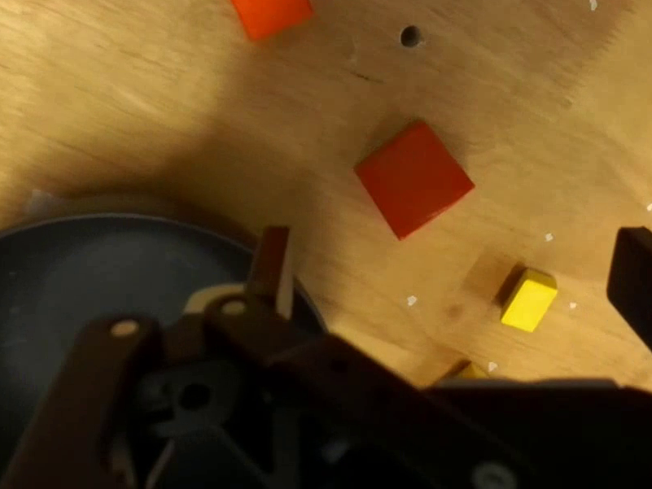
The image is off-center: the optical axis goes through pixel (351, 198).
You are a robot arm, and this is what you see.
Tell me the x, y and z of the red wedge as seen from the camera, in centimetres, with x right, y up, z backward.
(2.9, 0.9, -26.4)
